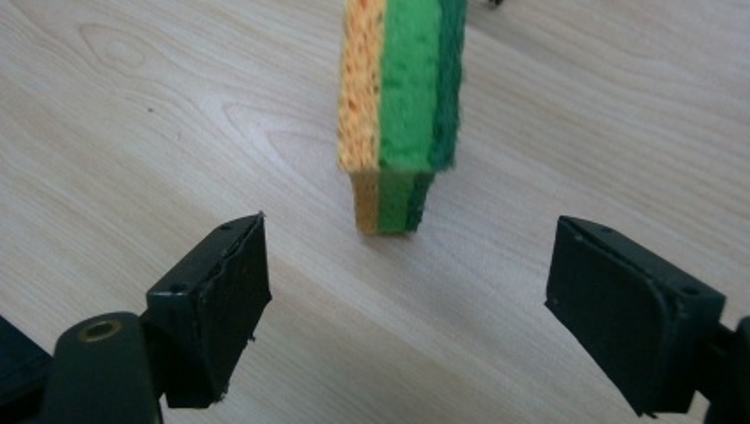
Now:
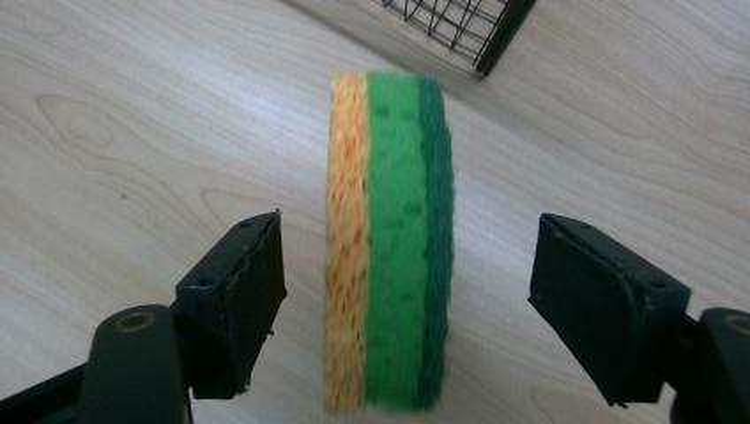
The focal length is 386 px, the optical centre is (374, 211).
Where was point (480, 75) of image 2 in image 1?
[492, 4]
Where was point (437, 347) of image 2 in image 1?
[452, 94]
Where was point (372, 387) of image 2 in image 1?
[386, 134]
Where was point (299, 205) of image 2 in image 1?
[315, 117]
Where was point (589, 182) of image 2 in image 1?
[603, 99]
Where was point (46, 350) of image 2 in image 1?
[63, 250]
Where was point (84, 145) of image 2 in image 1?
[117, 66]
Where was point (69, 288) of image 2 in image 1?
[91, 192]
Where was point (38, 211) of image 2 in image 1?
[69, 123]
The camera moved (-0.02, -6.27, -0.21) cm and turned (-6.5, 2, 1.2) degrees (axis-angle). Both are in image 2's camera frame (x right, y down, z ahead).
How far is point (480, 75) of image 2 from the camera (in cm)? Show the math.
In image 1: (492, 4)
Lens distortion: small
Corrected for the turn = (492, 4) rotated by (6.5, -2, -1.2) degrees = (480, -56)
Disparity in y = -56 - 75 = -131 px
Pixels from centre = -56 - 211 = -267 px
Depth = (focal length * move down - pixels from centre * move ahead) / disparity = (386 * (-6.27) - (-267) * (-0.21)) / (-131) = (-2420.22 - 56.07) / (-131) = -2476.29 / (-131) = 18.9 cm
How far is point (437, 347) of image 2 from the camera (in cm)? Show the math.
In image 1: (452, 94)
Lens distortion: small
Corrected for the turn = (452, 94) rotated by (6.5, -2, -1.2) degrees = (438, 44)
Disparity in y = 44 - 347 = -303 px
Pixels from centre = 44 - 211 = -167 px
Depth = (focal length * move down - pixels from centre * move ahead) / disparity = (386 * (-6.27) - (-167) * (-0.21)) / (-303) = (-2420.22 - 35.07) / (-303) = -2455.29 / (-303) = 8.1 cm
